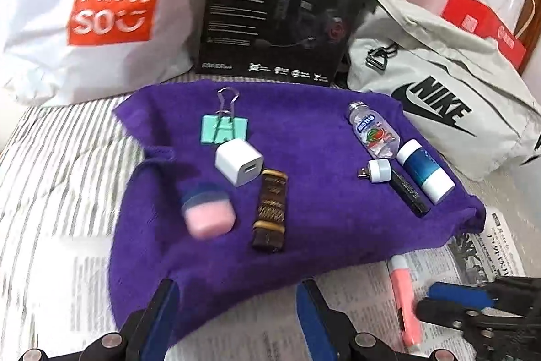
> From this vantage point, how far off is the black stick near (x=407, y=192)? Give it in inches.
Approx. 10.1 in.
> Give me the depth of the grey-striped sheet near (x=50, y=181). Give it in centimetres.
Approx. 21.3 cm.
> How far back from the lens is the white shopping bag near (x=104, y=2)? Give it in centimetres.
Approx. 18.1 cm.
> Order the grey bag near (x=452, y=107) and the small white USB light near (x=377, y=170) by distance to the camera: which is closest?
The small white USB light.
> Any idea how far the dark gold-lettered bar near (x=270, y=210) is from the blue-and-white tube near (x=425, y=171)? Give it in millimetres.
Approx. 196 mm.
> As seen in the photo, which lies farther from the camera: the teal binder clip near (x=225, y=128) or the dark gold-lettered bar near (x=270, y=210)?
The teal binder clip.
